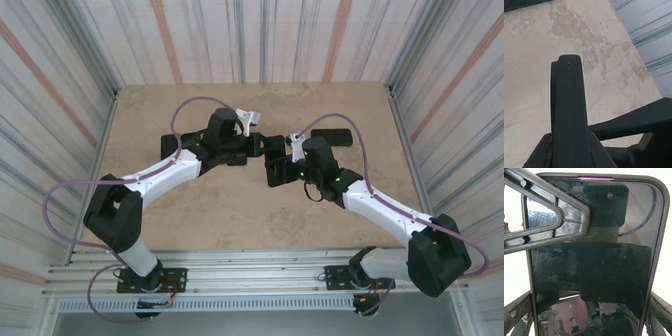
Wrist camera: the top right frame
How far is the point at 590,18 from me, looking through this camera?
~49.5 cm
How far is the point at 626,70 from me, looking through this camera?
~53.9 cm
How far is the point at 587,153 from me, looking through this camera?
~7.2 cm
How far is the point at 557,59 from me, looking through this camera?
~38.8 cm
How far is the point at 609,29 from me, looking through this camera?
~53.6 cm
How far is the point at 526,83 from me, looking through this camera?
~33.2 cm
